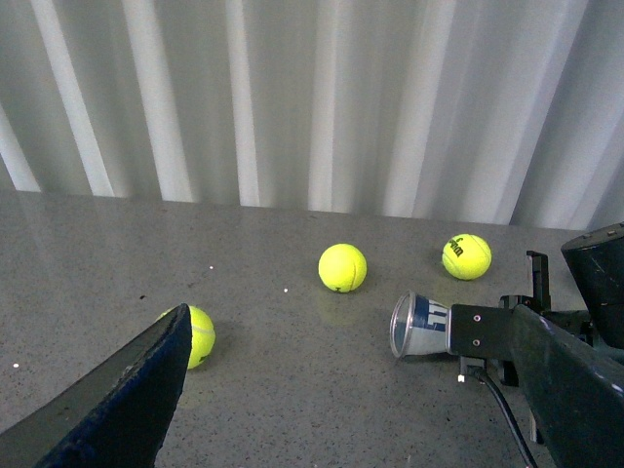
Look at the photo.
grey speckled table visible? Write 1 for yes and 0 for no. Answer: 1
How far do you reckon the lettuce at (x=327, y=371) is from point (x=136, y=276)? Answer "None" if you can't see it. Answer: None
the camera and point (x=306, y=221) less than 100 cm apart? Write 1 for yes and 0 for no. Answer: 1
